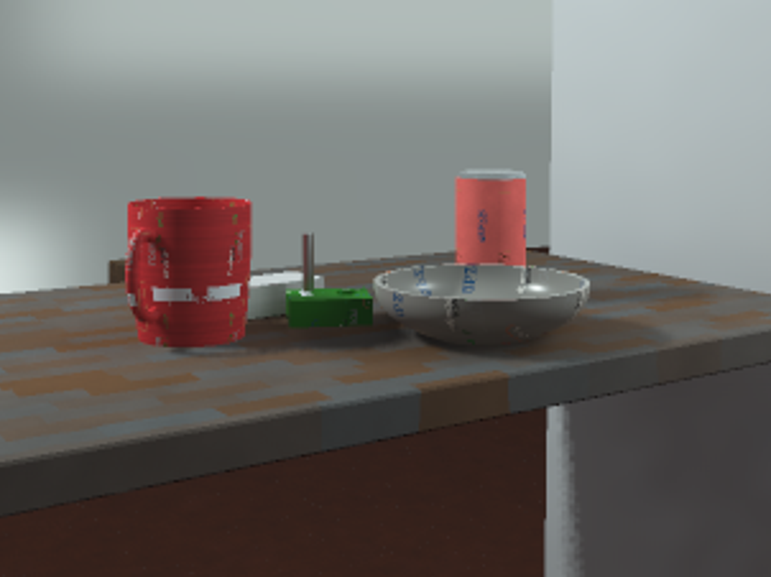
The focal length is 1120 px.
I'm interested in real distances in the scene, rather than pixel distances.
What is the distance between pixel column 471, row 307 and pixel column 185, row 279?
0.219 metres
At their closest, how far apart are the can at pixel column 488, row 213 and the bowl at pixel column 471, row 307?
0.042 metres
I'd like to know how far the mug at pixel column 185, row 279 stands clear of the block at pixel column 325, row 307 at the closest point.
0.037 metres
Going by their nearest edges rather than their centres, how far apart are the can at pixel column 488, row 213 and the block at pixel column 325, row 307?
0.101 metres
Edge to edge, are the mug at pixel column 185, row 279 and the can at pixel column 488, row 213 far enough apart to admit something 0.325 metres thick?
no
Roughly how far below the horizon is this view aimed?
10 degrees
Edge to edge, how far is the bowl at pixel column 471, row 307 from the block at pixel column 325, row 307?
0.015 metres
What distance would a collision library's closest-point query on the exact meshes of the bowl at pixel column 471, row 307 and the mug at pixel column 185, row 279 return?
0.100 metres
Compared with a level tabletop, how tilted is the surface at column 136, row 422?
0 degrees
